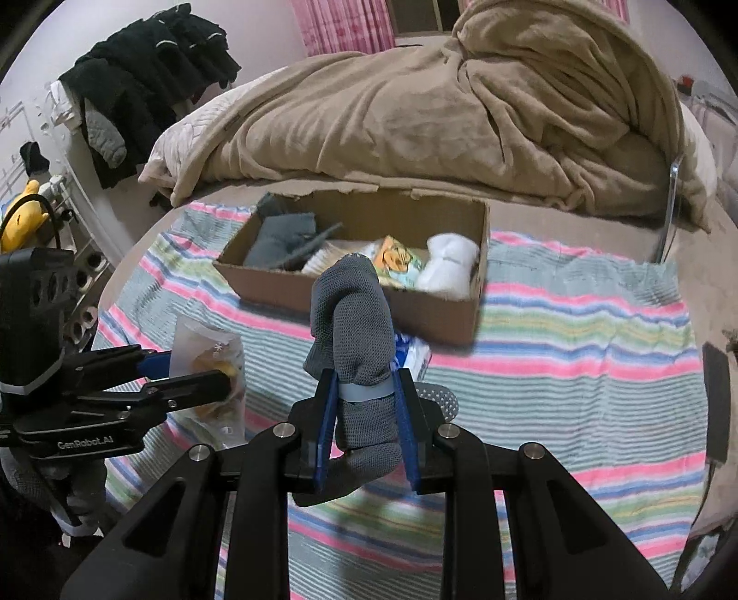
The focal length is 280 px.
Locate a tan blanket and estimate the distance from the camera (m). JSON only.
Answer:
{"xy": [438, 106], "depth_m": 0.333}

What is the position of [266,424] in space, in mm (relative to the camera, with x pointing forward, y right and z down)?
(213, -81, 99)

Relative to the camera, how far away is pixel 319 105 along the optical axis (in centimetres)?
42.1

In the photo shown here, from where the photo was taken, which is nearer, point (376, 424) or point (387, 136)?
point (376, 424)

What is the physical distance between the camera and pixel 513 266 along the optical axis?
258 mm

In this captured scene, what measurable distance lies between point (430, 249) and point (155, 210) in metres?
1.89

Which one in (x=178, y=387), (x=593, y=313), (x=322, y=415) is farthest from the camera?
(x=593, y=313)

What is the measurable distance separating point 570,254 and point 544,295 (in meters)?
0.08

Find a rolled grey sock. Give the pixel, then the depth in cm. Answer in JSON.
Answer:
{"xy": [355, 323], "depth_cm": 11.5}

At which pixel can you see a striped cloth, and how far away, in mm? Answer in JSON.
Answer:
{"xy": [576, 369], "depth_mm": 175}

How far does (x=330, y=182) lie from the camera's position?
48.0cm

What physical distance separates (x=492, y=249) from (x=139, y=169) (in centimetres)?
171.5

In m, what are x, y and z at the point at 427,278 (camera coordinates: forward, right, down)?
(0.215, 0.049, -0.021)

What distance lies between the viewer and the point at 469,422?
6.98 inches

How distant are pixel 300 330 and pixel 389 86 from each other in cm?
41.2

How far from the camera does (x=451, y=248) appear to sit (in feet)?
0.76

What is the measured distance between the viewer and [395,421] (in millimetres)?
103

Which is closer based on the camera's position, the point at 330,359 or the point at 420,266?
the point at 330,359

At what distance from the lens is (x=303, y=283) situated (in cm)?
22.1

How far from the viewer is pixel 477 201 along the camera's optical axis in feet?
0.74

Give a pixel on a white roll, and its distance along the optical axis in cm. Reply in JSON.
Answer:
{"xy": [447, 267], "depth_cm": 21.8}
